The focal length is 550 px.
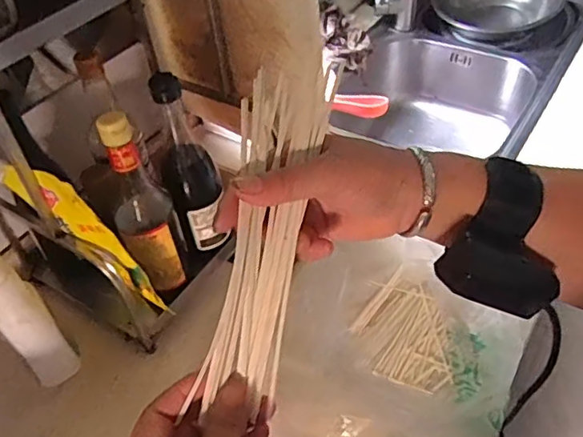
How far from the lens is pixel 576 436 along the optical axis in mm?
1236

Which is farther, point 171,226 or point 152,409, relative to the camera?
point 171,226

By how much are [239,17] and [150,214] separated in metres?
0.252

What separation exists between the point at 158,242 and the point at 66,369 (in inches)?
6.77

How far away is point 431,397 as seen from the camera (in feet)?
1.875

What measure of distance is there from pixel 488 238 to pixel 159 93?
37.0 centimetres

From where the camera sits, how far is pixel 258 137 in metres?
0.331

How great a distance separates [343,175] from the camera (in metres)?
0.315

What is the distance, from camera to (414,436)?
1.792 ft

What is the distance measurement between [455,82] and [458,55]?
6.0cm

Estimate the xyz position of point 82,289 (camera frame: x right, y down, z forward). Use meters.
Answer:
(-0.282, 0.096, 0.746)

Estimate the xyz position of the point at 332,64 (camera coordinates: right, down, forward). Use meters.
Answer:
(0.080, -0.301, 1.077)

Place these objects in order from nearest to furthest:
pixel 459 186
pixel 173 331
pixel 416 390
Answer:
pixel 459 186 → pixel 416 390 → pixel 173 331

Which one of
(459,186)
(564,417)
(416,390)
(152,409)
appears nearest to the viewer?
(152,409)

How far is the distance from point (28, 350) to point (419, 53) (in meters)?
0.926

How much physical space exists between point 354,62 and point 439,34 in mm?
210

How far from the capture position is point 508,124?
3.673ft

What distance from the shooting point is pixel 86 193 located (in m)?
0.666

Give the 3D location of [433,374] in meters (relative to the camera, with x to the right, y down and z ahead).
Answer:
(0.154, 0.169, 0.597)

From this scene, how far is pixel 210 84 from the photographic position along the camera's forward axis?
76.8cm

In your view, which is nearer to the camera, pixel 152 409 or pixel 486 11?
pixel 152 409

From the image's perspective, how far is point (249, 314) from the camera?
12.64 inches
